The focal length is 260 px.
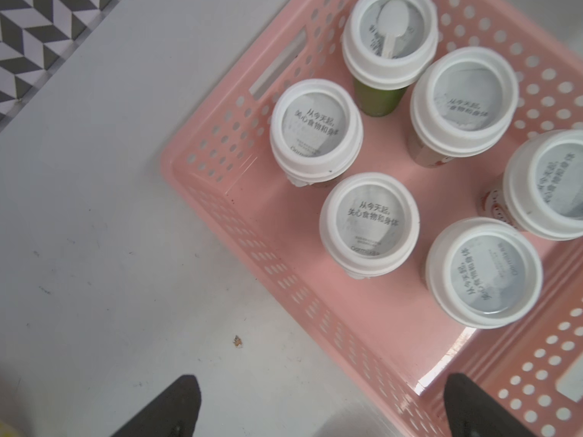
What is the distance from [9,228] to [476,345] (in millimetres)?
523

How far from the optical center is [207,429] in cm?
25.5

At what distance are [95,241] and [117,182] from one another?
0.066 m

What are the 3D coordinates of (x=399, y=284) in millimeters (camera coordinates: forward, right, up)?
(244, 107, -61)

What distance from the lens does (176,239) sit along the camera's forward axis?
0.941ft

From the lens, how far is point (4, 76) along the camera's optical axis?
0.332 m

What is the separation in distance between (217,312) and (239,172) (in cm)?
14.1

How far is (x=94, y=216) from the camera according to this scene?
30.6 cm

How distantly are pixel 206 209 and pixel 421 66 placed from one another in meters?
0.197

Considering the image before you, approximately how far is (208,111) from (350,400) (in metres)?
0.273

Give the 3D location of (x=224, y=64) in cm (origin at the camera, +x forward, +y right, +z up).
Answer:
(30.8, -7.5, 16.4)

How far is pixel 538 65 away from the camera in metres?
0.191

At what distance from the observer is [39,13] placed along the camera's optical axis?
1.044 feet

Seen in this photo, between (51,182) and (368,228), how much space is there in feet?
1.206

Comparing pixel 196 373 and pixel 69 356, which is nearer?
pixel 196 373

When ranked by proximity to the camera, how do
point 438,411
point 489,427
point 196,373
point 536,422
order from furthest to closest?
point 196,373, point 438,411, point 536,422, point 489,427

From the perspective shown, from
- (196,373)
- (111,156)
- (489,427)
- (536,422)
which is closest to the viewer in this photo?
(489,427)

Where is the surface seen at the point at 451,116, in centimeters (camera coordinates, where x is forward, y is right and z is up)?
(19.1, 12.1, 7.2)

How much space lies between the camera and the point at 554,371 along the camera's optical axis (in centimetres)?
17.7

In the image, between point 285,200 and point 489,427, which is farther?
point 285,200

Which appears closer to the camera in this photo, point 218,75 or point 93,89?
point 218,75

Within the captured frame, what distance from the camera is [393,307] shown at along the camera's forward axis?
242mm

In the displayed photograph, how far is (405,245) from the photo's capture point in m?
0.177
